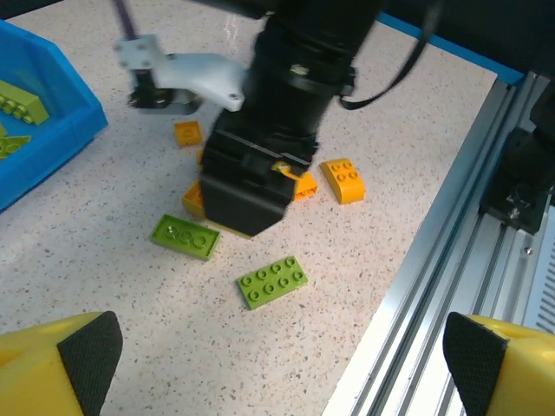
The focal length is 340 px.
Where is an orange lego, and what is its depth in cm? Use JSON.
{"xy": [340, 172], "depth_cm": 41.0}
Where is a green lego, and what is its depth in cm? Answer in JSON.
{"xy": [278, 279], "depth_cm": 33.2}
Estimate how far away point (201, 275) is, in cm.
33.4
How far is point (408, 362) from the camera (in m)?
0.311
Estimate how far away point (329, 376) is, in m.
0.295
